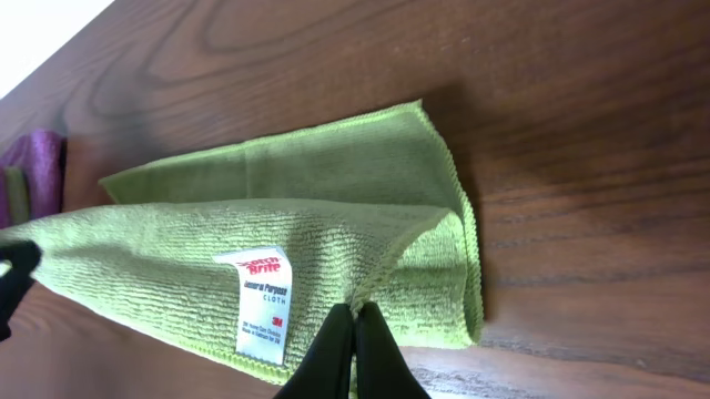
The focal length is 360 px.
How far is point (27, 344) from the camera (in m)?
0.447
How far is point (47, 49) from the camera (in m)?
0.469
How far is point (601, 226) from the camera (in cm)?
14.1
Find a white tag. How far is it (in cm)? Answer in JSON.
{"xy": [264, 304], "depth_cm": 15.9}
